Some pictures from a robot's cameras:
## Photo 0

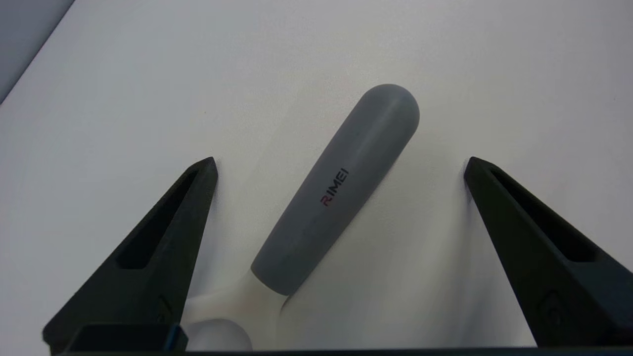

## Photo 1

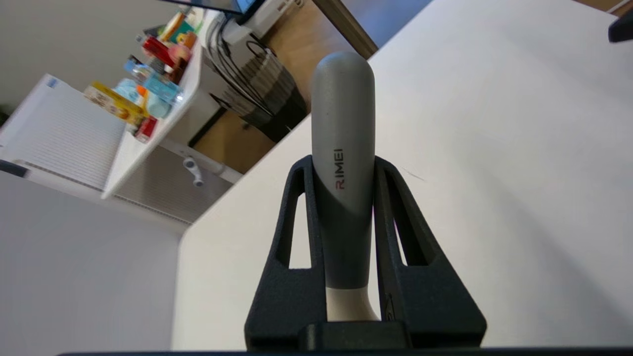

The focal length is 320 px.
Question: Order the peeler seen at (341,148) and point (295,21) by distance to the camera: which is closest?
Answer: peeler seen at (341,148)

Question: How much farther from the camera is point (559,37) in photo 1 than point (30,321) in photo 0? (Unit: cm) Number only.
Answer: 15.2

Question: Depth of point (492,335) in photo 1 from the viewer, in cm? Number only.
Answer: 21.7

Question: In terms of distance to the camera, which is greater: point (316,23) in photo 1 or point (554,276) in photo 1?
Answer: point (316,23) in photo 1

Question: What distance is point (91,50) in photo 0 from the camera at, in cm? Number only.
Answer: 14.3

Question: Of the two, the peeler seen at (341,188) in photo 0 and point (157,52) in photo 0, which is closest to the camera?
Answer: peeler seen at (341,188) in photo 0

